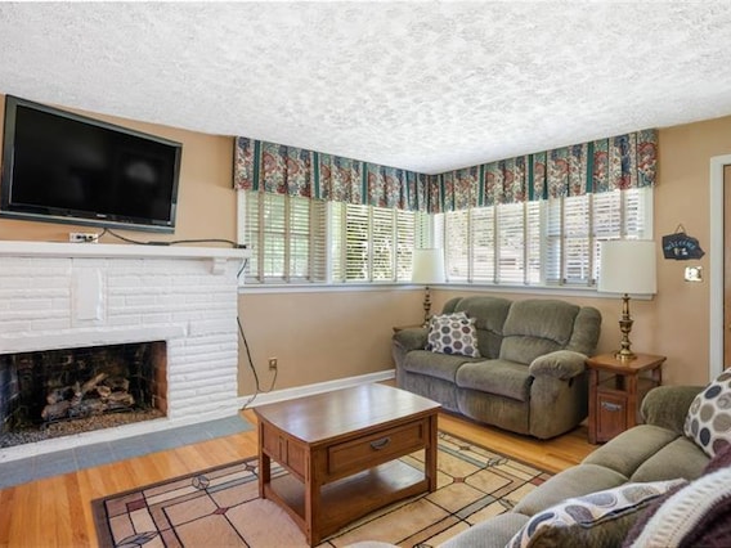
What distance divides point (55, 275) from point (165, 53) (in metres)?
1.69

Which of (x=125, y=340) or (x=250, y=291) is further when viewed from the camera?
(x=250, y=291)

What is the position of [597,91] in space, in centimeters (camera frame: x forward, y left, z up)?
(272, -143, 112)

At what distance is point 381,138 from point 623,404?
271 centimetres

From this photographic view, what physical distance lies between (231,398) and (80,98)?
245 cm

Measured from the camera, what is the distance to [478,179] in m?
4.67

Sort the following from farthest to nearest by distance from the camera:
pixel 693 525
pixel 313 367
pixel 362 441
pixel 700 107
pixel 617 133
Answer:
pixel 313 367, pixel 617 133, pixel 700 107, pixel 362 441, pixel 693 525

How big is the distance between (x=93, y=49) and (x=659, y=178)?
3863 mm

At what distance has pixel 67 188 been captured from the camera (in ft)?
9.51

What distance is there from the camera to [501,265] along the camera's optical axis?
458cm

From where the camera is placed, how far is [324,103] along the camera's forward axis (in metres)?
2.96

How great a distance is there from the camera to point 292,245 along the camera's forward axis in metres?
4.24

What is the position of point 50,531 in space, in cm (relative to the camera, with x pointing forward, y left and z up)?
(209, 147, -120)

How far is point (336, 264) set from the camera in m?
4.51

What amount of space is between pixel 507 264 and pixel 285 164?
2415 mm

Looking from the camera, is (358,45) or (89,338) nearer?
(358,45)

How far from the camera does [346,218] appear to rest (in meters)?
4.58

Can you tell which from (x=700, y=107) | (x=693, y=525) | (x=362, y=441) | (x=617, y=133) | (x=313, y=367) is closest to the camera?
(x=693, y=525)

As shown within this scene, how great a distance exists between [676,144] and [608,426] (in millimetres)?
2171

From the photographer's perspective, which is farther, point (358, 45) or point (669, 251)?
point (669, 251)

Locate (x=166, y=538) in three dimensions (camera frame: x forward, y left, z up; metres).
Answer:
(2.04, 0.91, -1.21)

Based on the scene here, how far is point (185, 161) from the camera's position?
3.60 m

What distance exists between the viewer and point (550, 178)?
4.04 m
